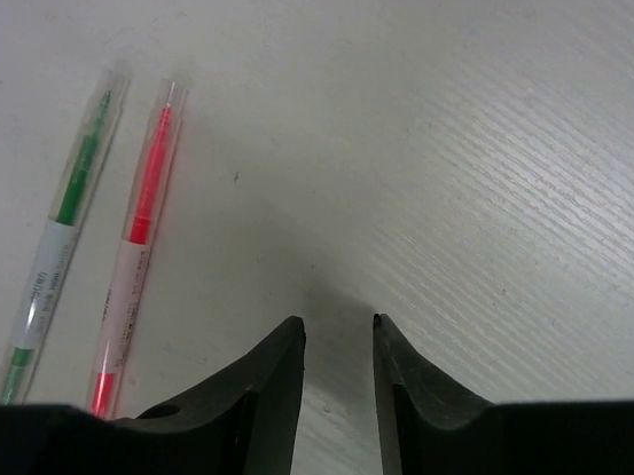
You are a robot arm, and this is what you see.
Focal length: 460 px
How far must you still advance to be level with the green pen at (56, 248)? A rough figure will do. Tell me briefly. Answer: Approx. 25 millimeters.
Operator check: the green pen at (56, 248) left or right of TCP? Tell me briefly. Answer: Going by the photo, left.
